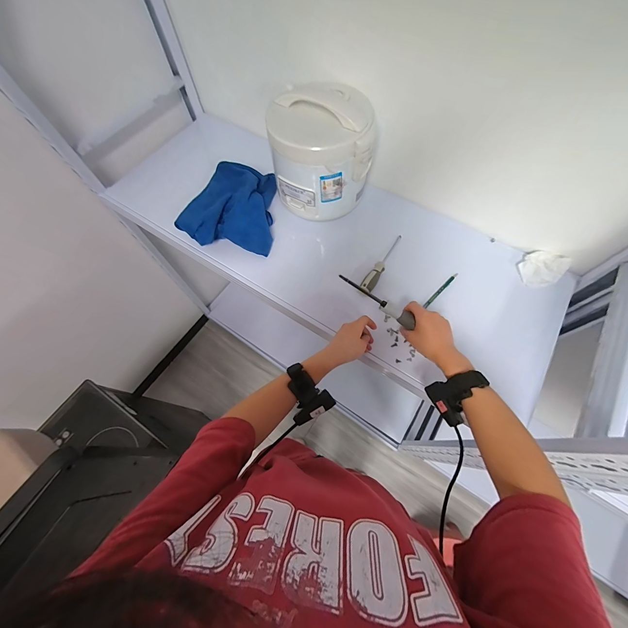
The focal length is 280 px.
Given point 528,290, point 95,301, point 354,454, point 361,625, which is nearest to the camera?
point 361,625

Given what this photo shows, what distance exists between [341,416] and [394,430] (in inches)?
10.38

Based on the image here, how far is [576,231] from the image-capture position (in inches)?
22.04

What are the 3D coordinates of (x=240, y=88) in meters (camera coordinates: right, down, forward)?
(-0.222, -0.681, 0.853)

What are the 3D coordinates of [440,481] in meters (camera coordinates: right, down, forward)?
(0.529, 0.700, 1.181)

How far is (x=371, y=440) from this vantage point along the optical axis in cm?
134.8

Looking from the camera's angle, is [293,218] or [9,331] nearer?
[293,218]

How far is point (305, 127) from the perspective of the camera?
1.765 ft

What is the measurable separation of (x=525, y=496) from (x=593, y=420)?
0.193m

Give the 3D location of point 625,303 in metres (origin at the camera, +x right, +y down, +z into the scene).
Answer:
(0.520, -0.017, 0.472)

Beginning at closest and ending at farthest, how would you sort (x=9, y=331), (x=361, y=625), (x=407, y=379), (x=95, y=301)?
(x=361, y=625)
(x=407, y=379)
(x=9, y=331)
(x=95, y=301)

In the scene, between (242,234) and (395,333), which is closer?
(395,333)

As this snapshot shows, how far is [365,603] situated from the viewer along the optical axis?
0.195 meters

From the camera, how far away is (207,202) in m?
0.646

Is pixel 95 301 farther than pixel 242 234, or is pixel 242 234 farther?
pixel 95 301

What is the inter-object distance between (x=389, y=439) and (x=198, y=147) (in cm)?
132.3

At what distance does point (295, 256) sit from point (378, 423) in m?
0.895

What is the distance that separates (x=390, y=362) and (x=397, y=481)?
3.262ft

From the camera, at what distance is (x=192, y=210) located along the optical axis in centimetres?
62.9

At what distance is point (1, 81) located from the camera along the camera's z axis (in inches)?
19.64

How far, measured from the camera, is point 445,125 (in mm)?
639

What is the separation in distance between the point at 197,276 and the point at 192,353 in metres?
0.461

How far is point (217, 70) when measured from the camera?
2.611ft
